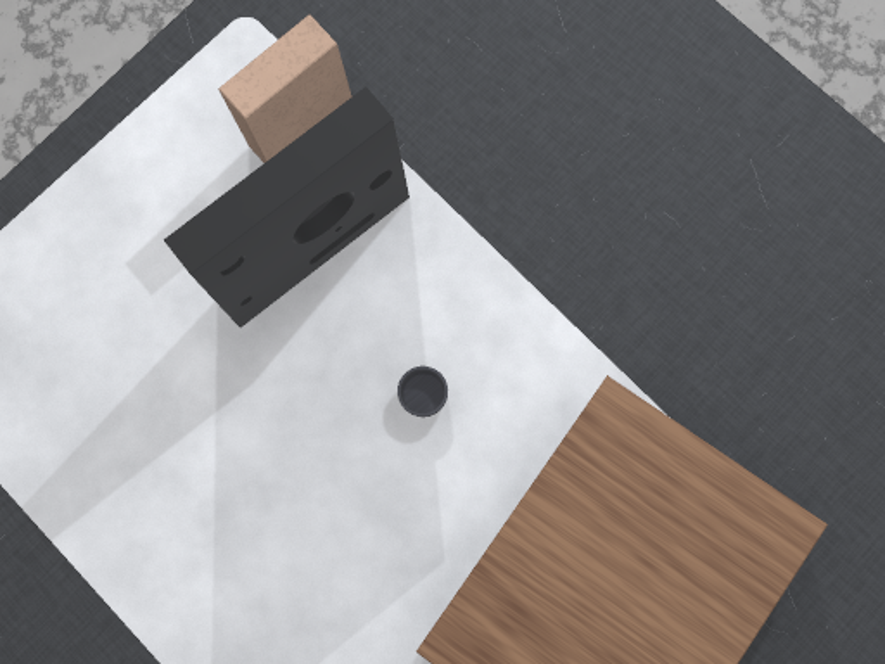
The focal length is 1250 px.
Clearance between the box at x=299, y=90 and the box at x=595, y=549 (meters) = 0.241 m
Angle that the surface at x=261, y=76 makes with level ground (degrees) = 0°
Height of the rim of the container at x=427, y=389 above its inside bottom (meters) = 0.012 m
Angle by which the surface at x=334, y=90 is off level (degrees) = 90°
